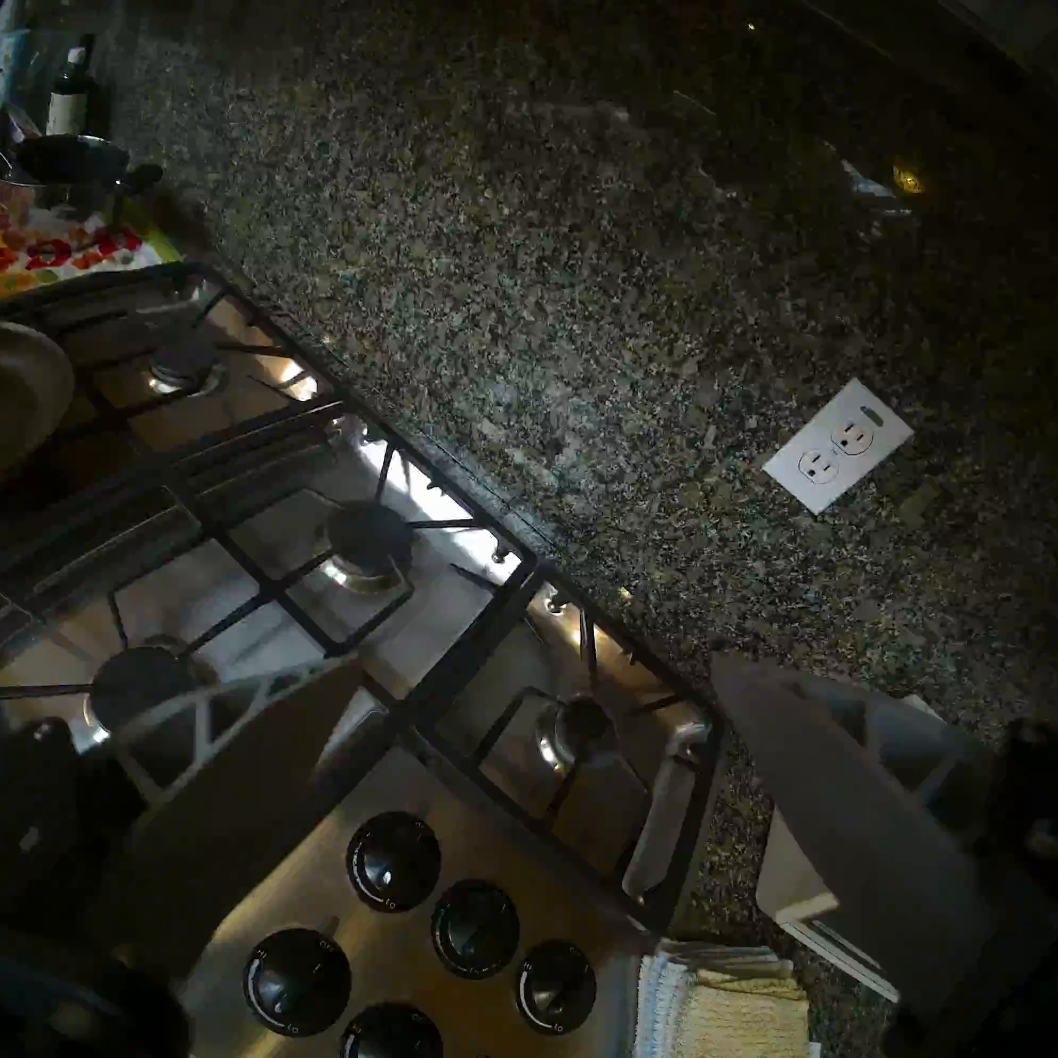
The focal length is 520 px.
(1) Please report the distance between the lens and the black round knob at (390, 861). In centimeters, please.
Solution: 33.9 cm or so.
(2) Exceeds 10 cm in width: the black round knob at (390, 861)? Yes or no?
Solution: No.
